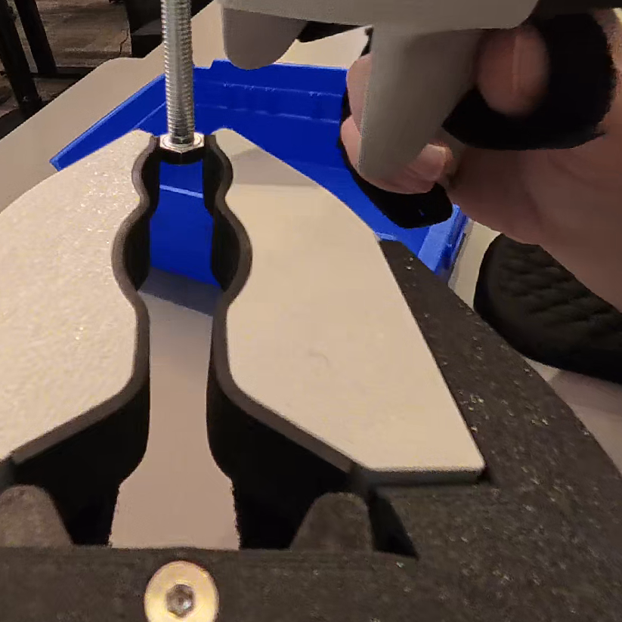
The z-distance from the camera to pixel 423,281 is 9.4 cm.
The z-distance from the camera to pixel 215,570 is 5.7 cm.
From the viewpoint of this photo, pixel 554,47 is 12.3 cm away.
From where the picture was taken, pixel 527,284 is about 44.8 cm away.
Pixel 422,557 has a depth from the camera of 6.6 cm.
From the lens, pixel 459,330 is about 8.8 cm away.
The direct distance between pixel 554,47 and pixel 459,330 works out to 7.0 cm.
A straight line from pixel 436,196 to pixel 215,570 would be 15.9 cm long.
